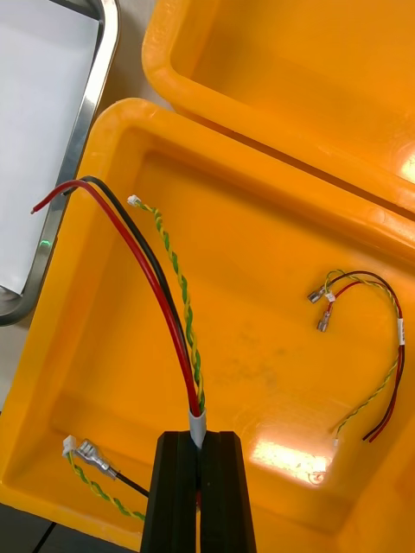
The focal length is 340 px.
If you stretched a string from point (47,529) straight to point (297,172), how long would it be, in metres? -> I get 0.466 metres.
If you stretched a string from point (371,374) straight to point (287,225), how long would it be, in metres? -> I get 0.151 metres.
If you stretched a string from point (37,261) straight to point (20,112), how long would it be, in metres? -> I get 0.110 metres.
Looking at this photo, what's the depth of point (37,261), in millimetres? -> Somewhere near 259 millimetres.
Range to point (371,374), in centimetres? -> Close to 29.2 centimetres.
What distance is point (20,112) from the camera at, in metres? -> 0.249 metres.
